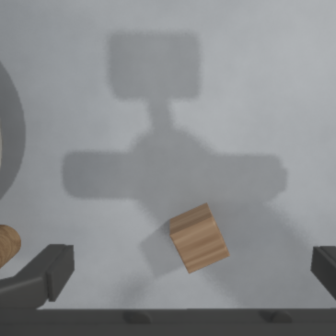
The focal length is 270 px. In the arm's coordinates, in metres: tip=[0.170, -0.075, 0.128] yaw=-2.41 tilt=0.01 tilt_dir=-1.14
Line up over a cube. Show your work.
Cube: pixel (197, 238)
Going straight down, the gripper lands at: (184, 187)
Offset right in the image ≈ 0.009 m
Offset up in the image ≈ -0.028 m
Image right, in the arm's axes = (cos(yaw), sin(yaw)) = (cos(-2.41), sin(-2.41)) = (-0.744, -0.668)
Image up, in the arm's axes = (-sin(yaw), cos(yaw)) = (0.668, -0.744)
Move = offset right · image right + offset up · image up = 0.009 · (-0.744, -0.668) + (-0.028) · (0.668, -0.744) = (-0.025, 0.015) m
New position = tip + move = (0.170, -0.075) + (-0.025, 0.015) = (0.145, -0.060) m
Length of the move = √((-0.025)² + 0.015²) = 0.029 m
Lined up before moving (within 0.02 m)? 0.029 ≥ 0.02, so no
